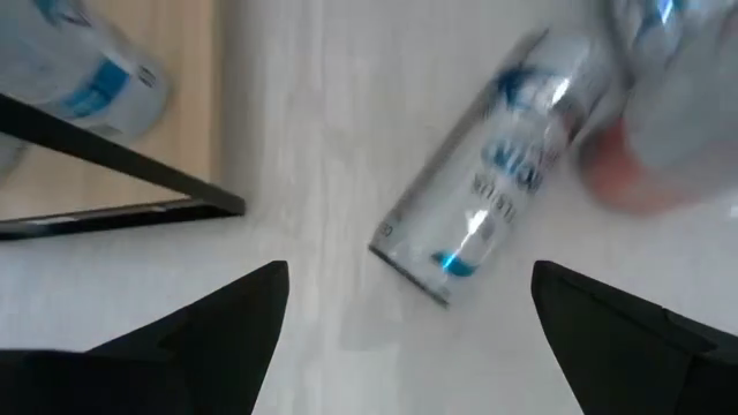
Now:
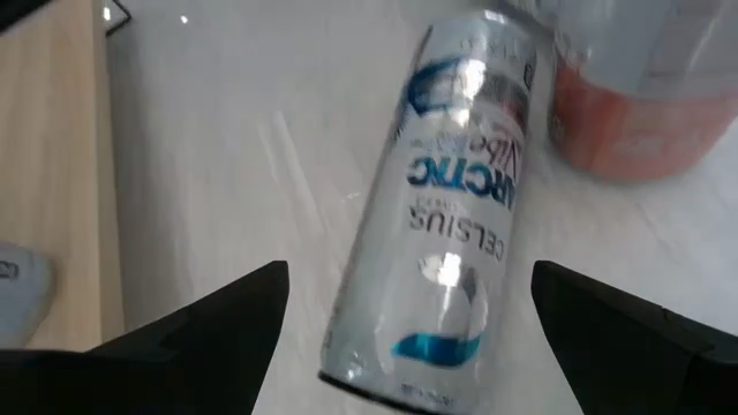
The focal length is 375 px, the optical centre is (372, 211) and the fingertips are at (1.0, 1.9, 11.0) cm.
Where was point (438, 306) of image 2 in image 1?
[462, 238]
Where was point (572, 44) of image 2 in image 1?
[636, 107]
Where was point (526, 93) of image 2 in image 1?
[584, 119]
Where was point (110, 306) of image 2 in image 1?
[213, 144]
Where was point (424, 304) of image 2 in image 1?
[456, 235]
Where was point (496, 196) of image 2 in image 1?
[529, 187]
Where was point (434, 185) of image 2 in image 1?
[497, 165]
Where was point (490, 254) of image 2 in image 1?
[507, 222]
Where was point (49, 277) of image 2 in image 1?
[168, 93]
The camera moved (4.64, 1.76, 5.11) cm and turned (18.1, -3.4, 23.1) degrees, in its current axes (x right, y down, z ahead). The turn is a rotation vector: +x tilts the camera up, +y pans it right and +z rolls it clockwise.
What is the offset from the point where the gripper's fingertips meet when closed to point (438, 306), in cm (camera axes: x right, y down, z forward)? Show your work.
Same point in image 1: (462, 238)
Lens distortion: small
Without the rotation = (462, 238) rotated by (-18.1, 3.4, -23.1) degrees = (520, 315)
Disparity in x = 520 − 438 = 82 px
Pixels from centre = 520 − 372 = 148 px
Depth = (focal length × move right − pixels from centre × move ahead) / disparity = (375 × 4.64 − 148 × 5.11) / 82 = (1740 − 756.28) / 82 = 983.72 / 82 = 12.0 cm
Right of the camera = (x − centre x) × depth / focal length = (438 − 372) × 12.0 / 375 = 2.1 cm
Down from the camera = (y − centre y) × depth / focal length = (306 − 211) × 12.0 / 375 = 3.0 cm
Offset = (right, down, depth) − fingertips = (2.1, 3.0, 12.0) − (1.0, 1.9, 11.0) = (1.1, 1.1, 1.0) cm
Is that point where the fingertips would close? maybe
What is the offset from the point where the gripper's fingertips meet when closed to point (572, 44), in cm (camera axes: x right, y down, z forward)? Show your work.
Same point in image 1: (636, 107)
Lens distortion: small
Without the rotation = (636, 107) rotated by (-18.1, 3.4, -23.1) degrees = (610, 128)
Disparity in y = 128 − 44 = 84 px
Pixels from centre = 128 − 211 = -83 px
Depth = (focal length × move down − pixels from centre × move ahead) / disparity = (375 × 1.76 − (-83) × 5.11) / 84 = (660 − (-424.13)) / 84 = 1084.13 / 84 = 12.9 cm
Right of the camera = (x − centre x) × depth / focal length = (572 − 372) × 12.9 / 375 = 6.9 cm
Down from the camera = (y − centre y) × depth / focal length = (44 − 211) × 12.9 / 375 = -5.7 cm
Offset = (right, down, depth) − fingertips = (6.9, -5.7, 12.9) − (1.0, 1.9, 11.0) = (5.9, -7.6, 1.9) cm
Is that point where the fingertips would close? no
